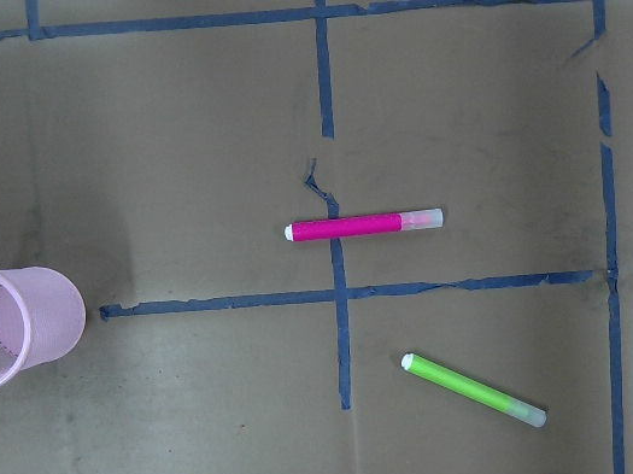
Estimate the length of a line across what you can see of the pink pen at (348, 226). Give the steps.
True size ≈ 13.6 cm
Opposite edges: (284, 233), (443, 217)
Size in pixels = √((443 − 284)² + (233 − 217)²) = 160 px
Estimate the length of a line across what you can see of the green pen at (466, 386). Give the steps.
True size ≈ 13.6 cm
Opposite edges: (402, 358), (545, 421)
Size in pixels = √((545 − 402)² + (421 − 358)²) = 156 px
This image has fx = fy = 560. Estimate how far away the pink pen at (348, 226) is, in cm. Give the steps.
Depth = focal length × true size / size in pixels = 560 × 13.6 / 160 = 47.6 cm
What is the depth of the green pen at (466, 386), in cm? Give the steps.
Depth = focal length × true size / size in pixels = 560 × 13.6 / 156 = 48.8 cm
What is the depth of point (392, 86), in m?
0.48
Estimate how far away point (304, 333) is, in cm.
48.7
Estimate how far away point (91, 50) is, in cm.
47.0
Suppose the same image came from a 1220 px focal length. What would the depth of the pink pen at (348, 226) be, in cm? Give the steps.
Depth = focal length × true size / size in pixels = 1220 × 13.6 / 160 = 103.7 cm
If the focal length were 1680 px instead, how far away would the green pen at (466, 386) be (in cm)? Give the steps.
Depth = focal length × true size / size in pixels = 1680 × 13.6 / 156 = 146.5 cm
